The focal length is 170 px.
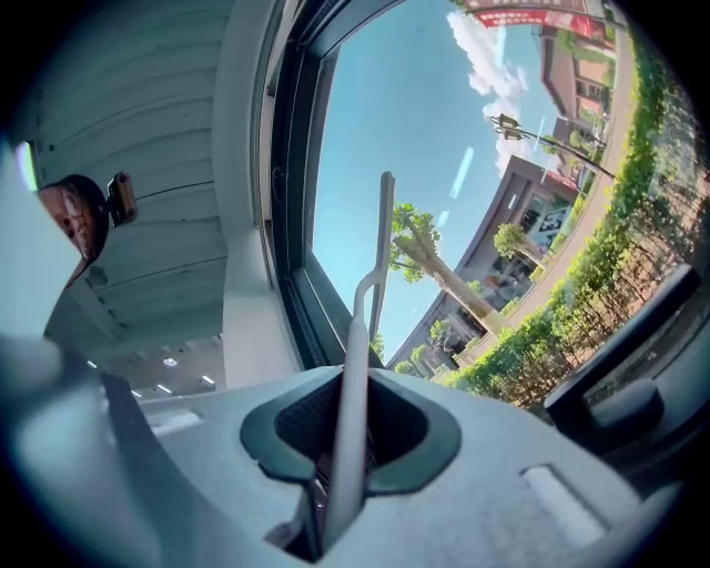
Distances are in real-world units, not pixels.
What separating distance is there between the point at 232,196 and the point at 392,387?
55.72 inches

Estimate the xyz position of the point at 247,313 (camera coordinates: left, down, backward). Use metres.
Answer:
(0.404, 0.102, -0.556)

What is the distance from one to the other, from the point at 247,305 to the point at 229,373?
268mm

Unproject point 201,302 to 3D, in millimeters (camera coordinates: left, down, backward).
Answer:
(1719, 180, -1461)

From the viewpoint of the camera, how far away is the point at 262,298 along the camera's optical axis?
620mm

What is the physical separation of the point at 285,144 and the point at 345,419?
56.2 centimetres

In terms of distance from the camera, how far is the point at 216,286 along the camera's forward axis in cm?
147.3

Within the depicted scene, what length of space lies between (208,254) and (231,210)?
0.579 m

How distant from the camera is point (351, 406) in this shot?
0.261 ft

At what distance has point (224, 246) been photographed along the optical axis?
1.292 metres

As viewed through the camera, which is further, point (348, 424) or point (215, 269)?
point (215, 269)

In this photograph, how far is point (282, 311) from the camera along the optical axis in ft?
1.958

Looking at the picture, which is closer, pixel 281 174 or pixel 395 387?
pixel 395 387

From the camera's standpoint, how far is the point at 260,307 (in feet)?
1.925

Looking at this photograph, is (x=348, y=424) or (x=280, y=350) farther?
(x=280, y=350)

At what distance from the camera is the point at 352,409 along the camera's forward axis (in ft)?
0.257

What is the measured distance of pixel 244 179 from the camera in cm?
86.8
